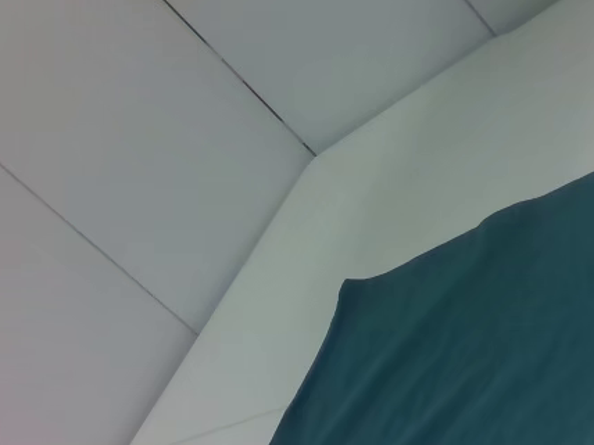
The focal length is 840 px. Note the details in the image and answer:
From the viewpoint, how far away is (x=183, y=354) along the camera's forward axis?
112.1 cm

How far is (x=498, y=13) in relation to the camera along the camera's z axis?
3.390 feet

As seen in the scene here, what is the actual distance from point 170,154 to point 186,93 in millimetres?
100

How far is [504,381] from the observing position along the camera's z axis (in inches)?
20.21

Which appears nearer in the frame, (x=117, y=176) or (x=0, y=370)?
(x=0, y=370)

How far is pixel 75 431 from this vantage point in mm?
1006

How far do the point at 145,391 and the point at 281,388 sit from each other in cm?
34.0

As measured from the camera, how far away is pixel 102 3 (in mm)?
1176

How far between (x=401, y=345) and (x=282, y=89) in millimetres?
698

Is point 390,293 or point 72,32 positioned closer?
point 390,293

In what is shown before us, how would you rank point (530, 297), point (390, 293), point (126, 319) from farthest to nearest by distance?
point (126, 319) → point (390, 293) → point (530, 297)

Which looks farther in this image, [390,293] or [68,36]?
[68,36]

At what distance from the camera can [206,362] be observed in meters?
1.021

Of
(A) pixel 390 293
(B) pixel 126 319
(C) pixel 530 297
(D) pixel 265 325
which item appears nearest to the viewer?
(C) pixel 530 297

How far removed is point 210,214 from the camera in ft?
3.961

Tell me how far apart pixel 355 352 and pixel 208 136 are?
23.96 inches

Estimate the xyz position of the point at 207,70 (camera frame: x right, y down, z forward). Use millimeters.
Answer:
(-131, -225, 1258)

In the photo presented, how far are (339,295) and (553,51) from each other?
346mm

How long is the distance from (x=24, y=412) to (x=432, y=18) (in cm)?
68.7

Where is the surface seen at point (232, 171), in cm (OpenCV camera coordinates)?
(-9.5, -7.5, 124.5)

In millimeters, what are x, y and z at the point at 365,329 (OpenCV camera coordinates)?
(59, 92, 720)

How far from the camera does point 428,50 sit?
1113 mm

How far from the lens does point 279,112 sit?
1308 millimetres
